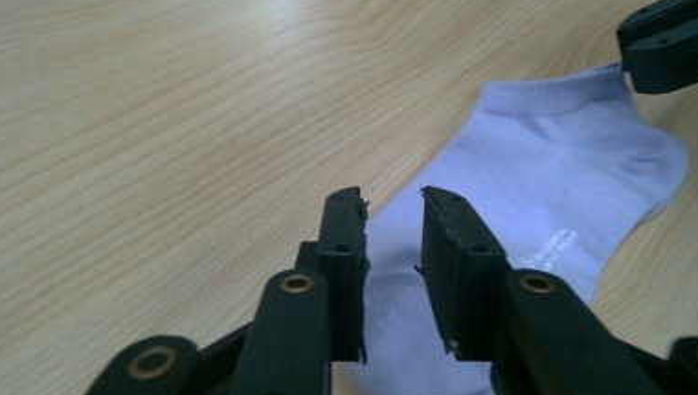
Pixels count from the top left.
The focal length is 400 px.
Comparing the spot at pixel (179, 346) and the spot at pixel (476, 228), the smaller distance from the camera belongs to the spot at pixel (179, 346).
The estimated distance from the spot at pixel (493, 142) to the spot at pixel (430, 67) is 2.4 inches.
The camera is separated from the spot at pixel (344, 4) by 9.7 inches.
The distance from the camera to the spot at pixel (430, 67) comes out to 8.7 inches.
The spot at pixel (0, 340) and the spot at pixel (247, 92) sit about 5.5 inches from each other.
